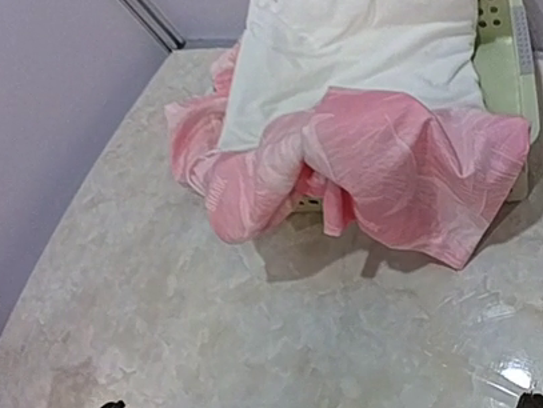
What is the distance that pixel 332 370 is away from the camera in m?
0.333

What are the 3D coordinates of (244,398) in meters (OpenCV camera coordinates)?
(-0.025, 0.162, 0.359)

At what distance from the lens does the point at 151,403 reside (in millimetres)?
407

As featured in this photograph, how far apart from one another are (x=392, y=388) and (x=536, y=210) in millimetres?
172

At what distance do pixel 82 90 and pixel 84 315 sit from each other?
37.6 centimetres

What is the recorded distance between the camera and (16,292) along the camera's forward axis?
67.4 cm

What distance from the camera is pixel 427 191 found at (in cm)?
28.9

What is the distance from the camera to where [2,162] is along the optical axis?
0.622 meters

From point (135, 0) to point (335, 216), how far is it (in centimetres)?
60.4

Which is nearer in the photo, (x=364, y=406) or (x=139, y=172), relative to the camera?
(x=364, y=406)

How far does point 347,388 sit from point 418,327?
0.070 metres

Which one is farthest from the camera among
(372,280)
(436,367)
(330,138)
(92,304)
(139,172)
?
(139,172)

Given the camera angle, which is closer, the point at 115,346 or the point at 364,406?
the point at 364,406

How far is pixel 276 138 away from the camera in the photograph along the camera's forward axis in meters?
0.304

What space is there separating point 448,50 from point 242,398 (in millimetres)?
371

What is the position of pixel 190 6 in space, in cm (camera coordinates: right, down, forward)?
(-13.3, -30.8, 66.3)

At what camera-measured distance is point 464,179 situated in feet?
0.840

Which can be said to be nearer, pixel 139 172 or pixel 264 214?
pixel 264 214

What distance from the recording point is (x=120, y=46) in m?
0.728

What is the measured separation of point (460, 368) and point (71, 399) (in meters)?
0.429

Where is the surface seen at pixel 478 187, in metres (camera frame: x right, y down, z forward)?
(0.127, -0.010, 0.261)

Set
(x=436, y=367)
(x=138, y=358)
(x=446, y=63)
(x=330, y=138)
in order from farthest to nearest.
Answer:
(x=138, y=358) > (x=446, y=63) > (x=436, y=367) > (x=330, y=138)

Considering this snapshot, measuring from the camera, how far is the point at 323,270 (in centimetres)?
38.2
